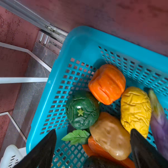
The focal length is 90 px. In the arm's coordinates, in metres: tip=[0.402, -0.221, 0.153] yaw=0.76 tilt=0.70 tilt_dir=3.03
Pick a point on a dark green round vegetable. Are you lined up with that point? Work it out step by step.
Dark green round vegetable: at (82, 110)
Where the gripper would land if it went straight down: (119, 107)
Error right in the image ≈ -0.047 m
Error up in the image ≈ 0.007 m (measured in the arm's xy plane; from this camera angle, the point appears below the landing spot)
Image right, in the arm's axes = (cos(yaw), sin(yaw)) = (cos(0.76), sin(0.76)) = (0.725, 0.689)
Image up, in the arm's axes = (-sin(yaw), cos(yaw)) = (-0.689, 0.725)
Move = error right · image right + error up · image up = -0.047 · (0.725, 0.689) + 0.007 · (-0.689, 0.725) = (-0.039, -0.027) m
Target = tip + move = (0.402, -0.221) + (-0.039, -0.027) = (0.363, -0.248) m
Length of the move = √((-0.039)² + (-0.027)²) = 0.047 m
Lined up (within 0.02 m)? 0.047 ≥ 0.02, so no
